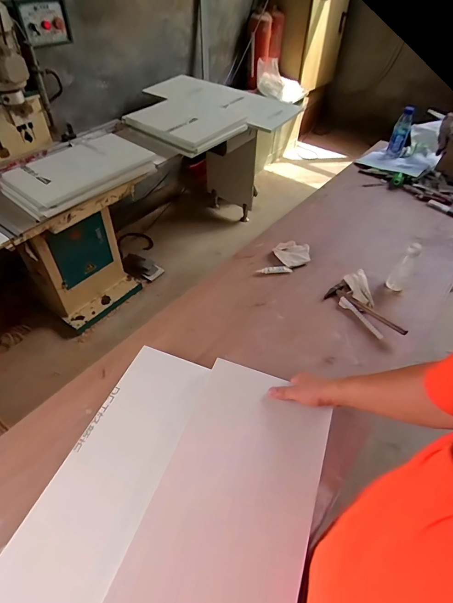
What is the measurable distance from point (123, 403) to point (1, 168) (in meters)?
1.304

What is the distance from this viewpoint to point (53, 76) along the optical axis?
63.28 inches

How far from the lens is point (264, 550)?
67.7 cm

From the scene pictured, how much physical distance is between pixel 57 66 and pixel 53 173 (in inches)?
38.51

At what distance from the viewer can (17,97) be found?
1356 mm

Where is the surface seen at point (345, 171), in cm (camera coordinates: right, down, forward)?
(52.1, -56.7, 154.7)

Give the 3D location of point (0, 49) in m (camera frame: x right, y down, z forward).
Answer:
(-0.751, -0.838, 1.178)

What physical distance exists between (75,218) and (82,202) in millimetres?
66

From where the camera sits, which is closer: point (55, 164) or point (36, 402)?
point (55, 164)

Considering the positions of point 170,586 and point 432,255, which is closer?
point 170,586

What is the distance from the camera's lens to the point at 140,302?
6.779 feet

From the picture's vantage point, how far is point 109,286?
205.6 centimetres

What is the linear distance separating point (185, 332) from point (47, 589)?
55.5cm

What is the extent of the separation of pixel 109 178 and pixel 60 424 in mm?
1031

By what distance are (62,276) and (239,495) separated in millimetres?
1419

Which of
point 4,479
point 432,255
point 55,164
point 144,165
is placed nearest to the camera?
point 4,479

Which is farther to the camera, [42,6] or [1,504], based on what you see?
[42,6]

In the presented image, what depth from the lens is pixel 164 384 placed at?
788 mm

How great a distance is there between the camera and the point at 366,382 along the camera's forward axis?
61.4cm

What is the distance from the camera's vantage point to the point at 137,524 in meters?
0.691

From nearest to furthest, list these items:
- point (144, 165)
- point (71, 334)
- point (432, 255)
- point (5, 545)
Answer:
point (5, 545)
point (432, 255)
point (144, 165)
point (71, 334)

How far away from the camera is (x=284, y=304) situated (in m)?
1.014

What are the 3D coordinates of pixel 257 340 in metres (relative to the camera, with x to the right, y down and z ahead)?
(0.083, 0.104, 0.946)
